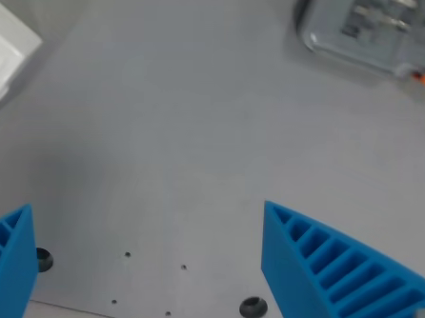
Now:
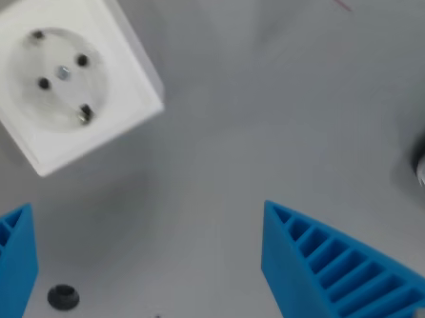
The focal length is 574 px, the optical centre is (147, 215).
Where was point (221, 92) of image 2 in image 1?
[95, 30]
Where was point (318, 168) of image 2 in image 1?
[212, 70]
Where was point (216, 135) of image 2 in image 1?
[108, 70]
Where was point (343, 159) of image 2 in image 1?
[230, 53]
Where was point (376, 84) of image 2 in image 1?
out of view
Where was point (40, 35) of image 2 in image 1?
out of view
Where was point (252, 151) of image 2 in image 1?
[145, 74]
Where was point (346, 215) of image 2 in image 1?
[256, 105]
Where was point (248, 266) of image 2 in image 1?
[187, 181]
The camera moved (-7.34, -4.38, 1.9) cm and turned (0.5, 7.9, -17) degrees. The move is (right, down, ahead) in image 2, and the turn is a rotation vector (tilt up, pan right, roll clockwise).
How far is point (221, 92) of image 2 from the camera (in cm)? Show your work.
In image 1: (95, 30)
Lens distortion: small
Without the rotation = (95, 30) rotated by (-0.5, -7.9, 17) degrees = (72, 14)
Parallax in x = 72 − 221 = -149 px
Pixels from centre = 72 − 147 = -75 px
Depth = (focal length × move right − pixels from centre × move ahead) ÷ parallax = (574 × (-7.34) − (-75) × 1.9) ÷ (-149) = (-4213.16 − (-142.5)) ÷ (-149) = -4070.66 ÷ (-149) = 27.3 cm
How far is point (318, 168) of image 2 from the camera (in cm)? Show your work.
In image 1: (212, 70)
Lens distortion: small
Without the rotation = (212, 70) rotated by (-0.5, -7.9, 17) degrees = (172, 90)
Parallax in x = 172 − 318 = -146 px
Pixels from centre = 172 − 147 = 25 px
Depth = (focal length × move right − pixels from centre × move ahead) ÷ parallax = (574 × (-7.34) − 25 × 1.9) ÷ (-146) = (-4213.16 − 47.5) ÷ (-146) = -4260.66 ÷ (-146) = 29.2 cm
